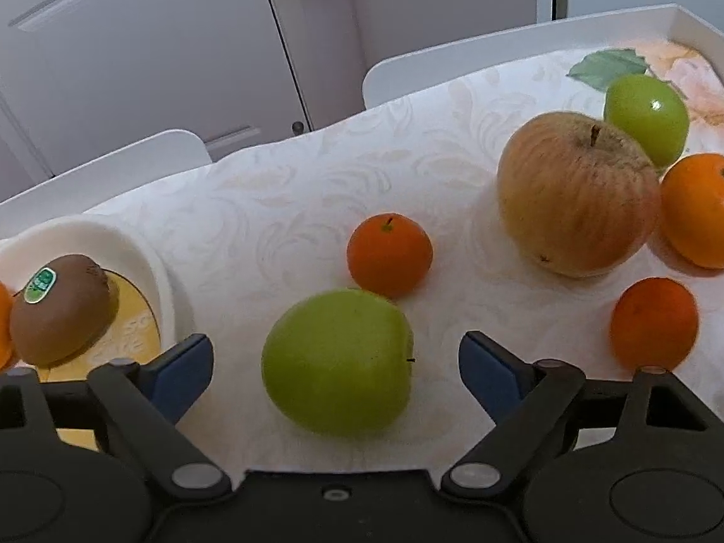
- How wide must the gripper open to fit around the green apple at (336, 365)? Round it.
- About 5cm.
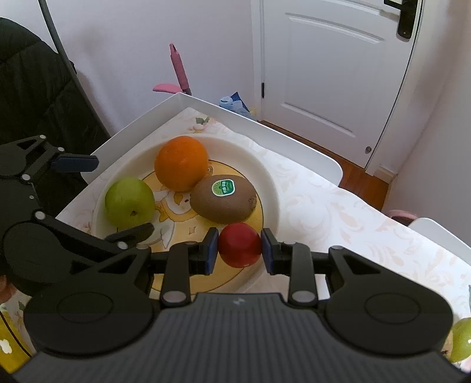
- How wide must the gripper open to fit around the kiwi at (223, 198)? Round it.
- About 6cm.
